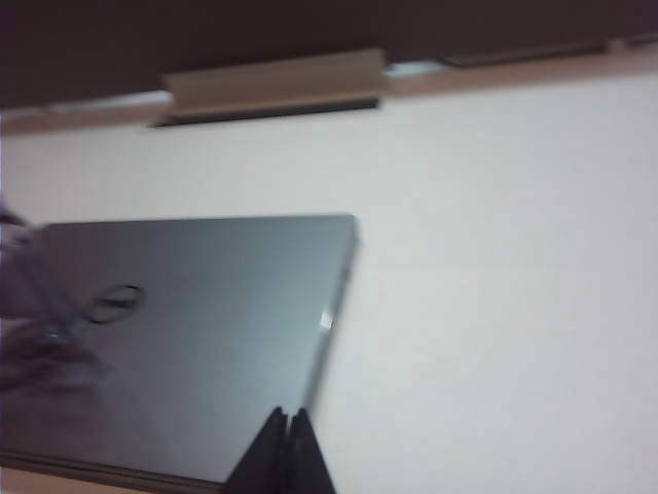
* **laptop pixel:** x=205, y=328
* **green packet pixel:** no green packet in this image
